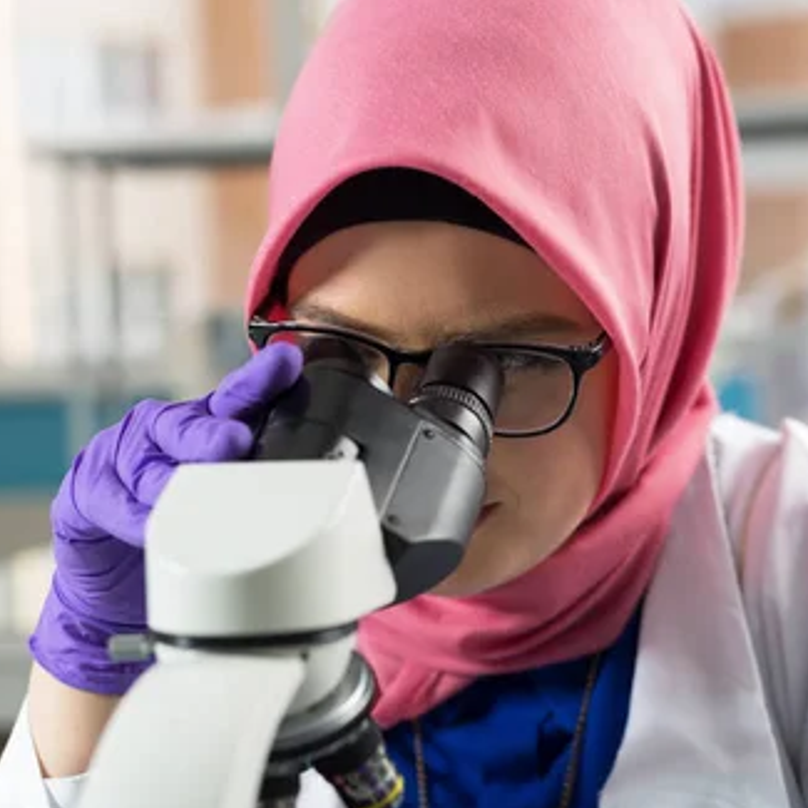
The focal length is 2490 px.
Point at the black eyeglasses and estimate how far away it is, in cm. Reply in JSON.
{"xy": [518, 364], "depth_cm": 102.3}
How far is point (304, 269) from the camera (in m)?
1.051
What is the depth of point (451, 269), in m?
1.007
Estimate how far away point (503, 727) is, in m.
1.145
